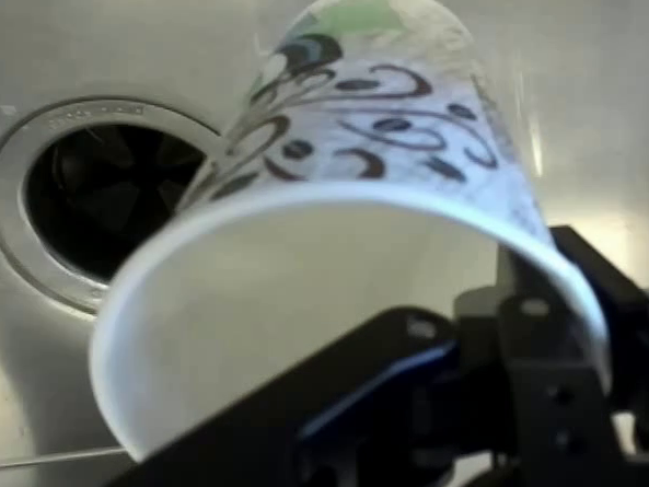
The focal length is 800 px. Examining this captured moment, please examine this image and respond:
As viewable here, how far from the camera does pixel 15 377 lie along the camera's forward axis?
1.337 feet

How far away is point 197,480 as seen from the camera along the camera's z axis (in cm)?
9.2

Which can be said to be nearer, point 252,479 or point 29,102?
point 252,479

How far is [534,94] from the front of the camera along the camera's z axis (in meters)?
0.303

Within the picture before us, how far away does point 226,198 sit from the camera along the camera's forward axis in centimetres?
12.2

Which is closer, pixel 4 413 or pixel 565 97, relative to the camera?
pixel 565 97

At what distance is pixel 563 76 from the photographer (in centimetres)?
29.7

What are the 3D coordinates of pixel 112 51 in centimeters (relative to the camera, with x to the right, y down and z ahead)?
(-7.7, -7.0, 29.7)

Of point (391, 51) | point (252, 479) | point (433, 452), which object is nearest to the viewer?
point (252, 479)

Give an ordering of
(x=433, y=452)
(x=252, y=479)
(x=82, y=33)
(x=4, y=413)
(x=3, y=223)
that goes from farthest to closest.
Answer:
(x=4, y=413) → (x=3, y=223) → (x=82, y=33) → (x=433, y=452) → (x=252, y=479)

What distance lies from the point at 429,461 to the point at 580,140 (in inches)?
8.75

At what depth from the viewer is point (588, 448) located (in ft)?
0.288

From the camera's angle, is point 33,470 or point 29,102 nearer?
point 29,102

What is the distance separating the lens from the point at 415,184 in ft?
0.387

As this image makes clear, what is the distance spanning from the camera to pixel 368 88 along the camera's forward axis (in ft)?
0.489

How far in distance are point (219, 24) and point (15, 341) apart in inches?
7.61

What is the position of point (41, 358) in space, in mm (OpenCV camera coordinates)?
(-133, 54, 399)

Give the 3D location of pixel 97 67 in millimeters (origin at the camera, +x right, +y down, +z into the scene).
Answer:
(-83, -65, 301)

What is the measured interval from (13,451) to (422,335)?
1.236 feet

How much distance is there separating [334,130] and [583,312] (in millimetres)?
50

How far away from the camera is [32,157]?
328 mm

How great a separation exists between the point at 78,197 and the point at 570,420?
298 millimetres

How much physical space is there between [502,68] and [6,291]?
23.8 cm
